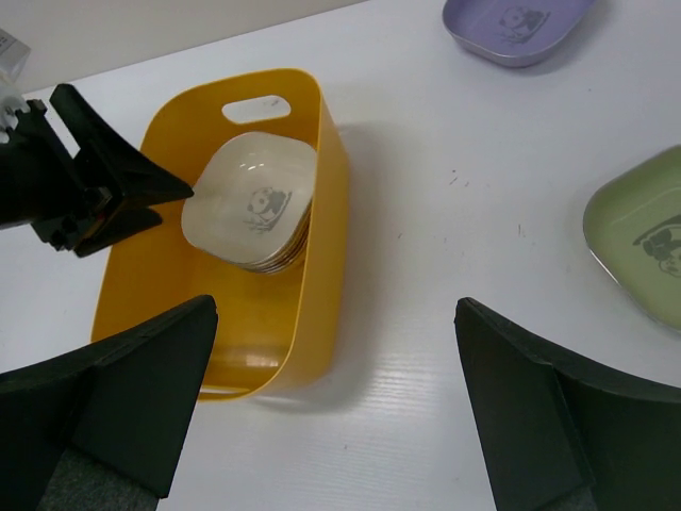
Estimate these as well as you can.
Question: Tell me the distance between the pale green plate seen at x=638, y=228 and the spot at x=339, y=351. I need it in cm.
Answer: 29.3 centimetres

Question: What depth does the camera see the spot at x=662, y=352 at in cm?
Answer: 32.7 centimetres

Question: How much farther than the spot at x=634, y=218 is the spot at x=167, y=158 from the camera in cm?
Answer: 9.4 centimetres

